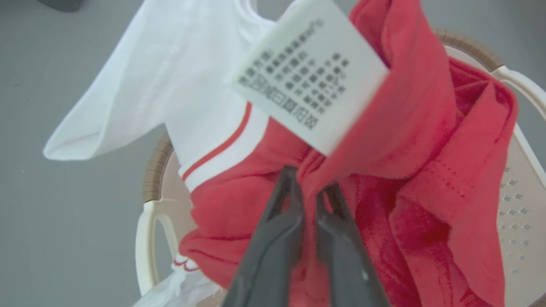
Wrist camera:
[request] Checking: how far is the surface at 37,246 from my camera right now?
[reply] Approximately 403 mm.
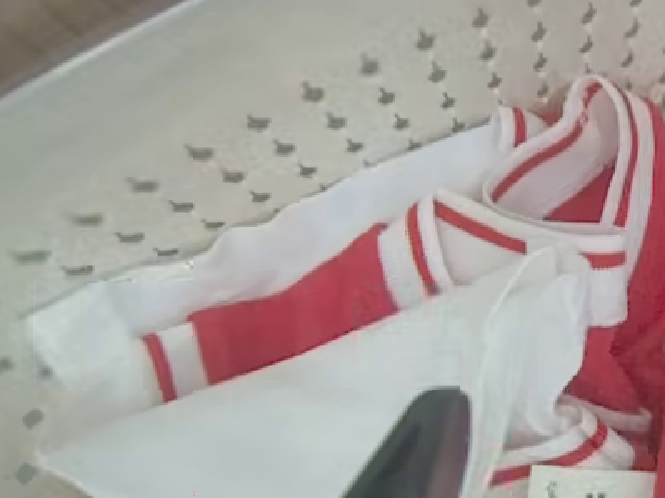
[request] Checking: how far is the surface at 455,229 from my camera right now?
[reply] Approximately 224 mm.
